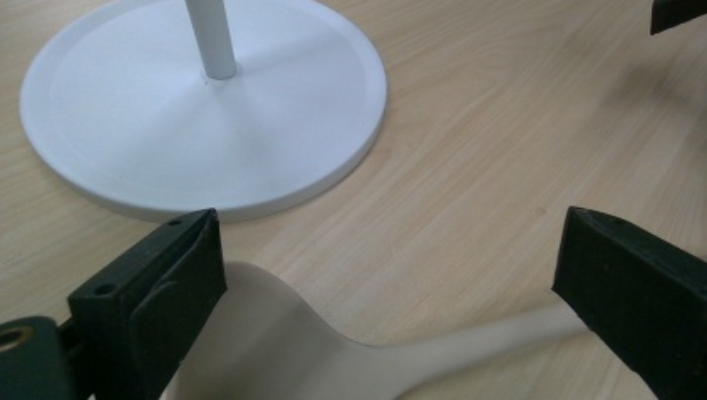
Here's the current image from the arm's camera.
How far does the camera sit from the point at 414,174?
about 8.4 inches
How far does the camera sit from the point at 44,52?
about 8.5 inches
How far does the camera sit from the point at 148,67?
about 8.7 inches
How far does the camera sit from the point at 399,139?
about 8.9 inches
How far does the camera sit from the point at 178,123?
about 7.9 inches
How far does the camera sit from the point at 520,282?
about 7.2 inches
